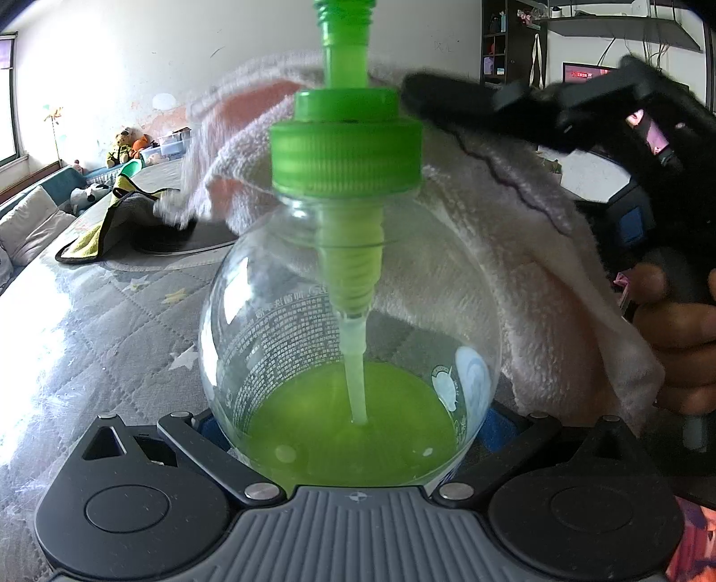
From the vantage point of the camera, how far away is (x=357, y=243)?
0.071 m

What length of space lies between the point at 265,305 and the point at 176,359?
14.4 cm

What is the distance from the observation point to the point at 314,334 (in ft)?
0.247

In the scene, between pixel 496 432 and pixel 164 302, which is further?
pixel 164 302

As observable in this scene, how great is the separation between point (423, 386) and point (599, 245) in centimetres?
12.1

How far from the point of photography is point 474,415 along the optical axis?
3.44 inches

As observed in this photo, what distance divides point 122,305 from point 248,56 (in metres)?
2.509

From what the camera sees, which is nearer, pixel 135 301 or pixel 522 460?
pixel 522 460

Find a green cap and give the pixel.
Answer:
[347, 152]

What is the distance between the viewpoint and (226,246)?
0.316 m

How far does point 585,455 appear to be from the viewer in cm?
6.3

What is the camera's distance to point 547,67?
1649 millimetres

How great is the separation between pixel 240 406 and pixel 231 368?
0.034ft

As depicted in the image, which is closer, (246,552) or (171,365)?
(246,552)

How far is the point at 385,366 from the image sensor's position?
7.7cm

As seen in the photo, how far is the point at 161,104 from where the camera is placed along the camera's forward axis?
5.987 feet

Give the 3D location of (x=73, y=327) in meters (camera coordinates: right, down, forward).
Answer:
(-0.243, 0.011, 0.204)

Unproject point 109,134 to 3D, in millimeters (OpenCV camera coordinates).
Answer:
(-2026, -1464, 1809)

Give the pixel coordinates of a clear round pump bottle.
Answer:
[349, 340]
